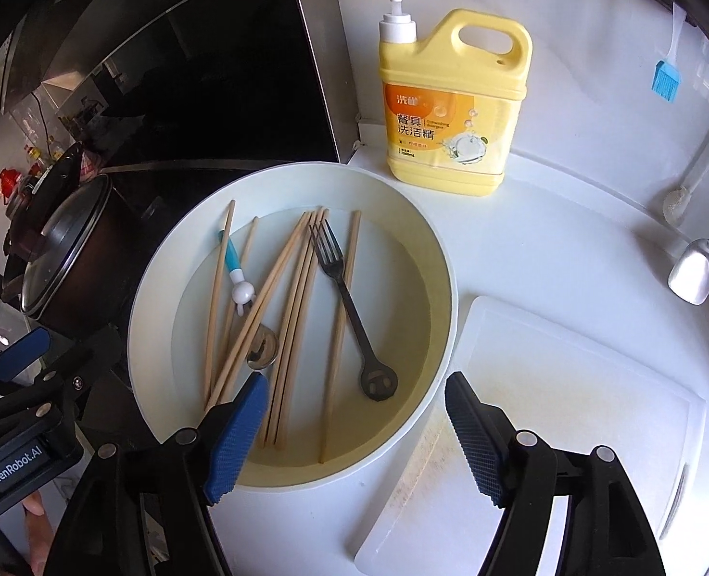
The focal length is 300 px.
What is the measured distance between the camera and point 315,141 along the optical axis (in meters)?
0.339

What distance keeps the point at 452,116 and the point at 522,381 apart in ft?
0.810

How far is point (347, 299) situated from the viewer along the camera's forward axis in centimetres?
25.4

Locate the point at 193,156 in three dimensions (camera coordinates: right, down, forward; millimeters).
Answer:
(-292, -245, 444)

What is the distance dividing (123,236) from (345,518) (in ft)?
1.148

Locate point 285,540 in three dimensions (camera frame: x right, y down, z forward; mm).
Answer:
(-62, 221, 185)

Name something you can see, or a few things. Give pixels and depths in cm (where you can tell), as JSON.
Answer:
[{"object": "ladle", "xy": [692, 268]}, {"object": "white basin", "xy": [162, 268], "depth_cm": 26.0}, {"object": "metal fork", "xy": [341, 282], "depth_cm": 26.2}, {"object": "blue brush", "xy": [665, 77]}, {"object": "yellow dish soap bottle", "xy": [451, 106], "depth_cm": 22.4}, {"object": "white cutting board", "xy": [548, 413], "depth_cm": 19.7}]

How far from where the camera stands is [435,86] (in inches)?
8.31

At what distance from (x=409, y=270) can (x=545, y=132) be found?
0.827 ft

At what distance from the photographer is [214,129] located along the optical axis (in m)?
0.365

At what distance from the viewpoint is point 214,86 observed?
0.949 ft

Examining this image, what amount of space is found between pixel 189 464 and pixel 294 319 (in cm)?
19.5

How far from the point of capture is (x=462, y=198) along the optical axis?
328mm

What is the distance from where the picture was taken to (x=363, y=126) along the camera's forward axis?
37.2cm

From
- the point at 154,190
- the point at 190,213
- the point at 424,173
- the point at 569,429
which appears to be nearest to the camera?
the point at 569,429

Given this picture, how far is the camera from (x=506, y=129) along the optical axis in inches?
8.97

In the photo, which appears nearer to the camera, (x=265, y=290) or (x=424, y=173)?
(x=265, y=290)

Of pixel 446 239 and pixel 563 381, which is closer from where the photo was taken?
pixel 563 381
